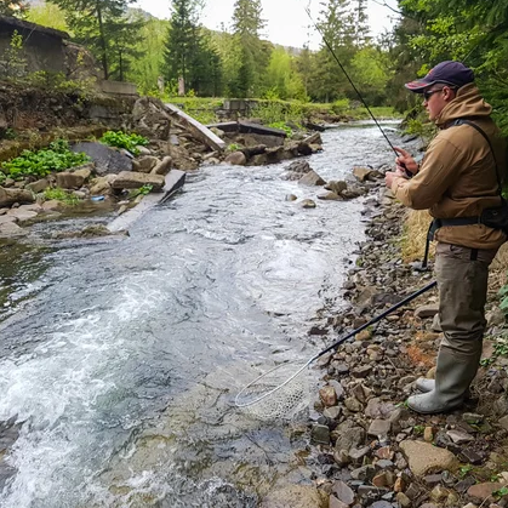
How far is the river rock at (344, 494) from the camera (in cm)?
259.2
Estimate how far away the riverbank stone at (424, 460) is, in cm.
258.4
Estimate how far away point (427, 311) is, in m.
4.395
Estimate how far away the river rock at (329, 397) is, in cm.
350.9
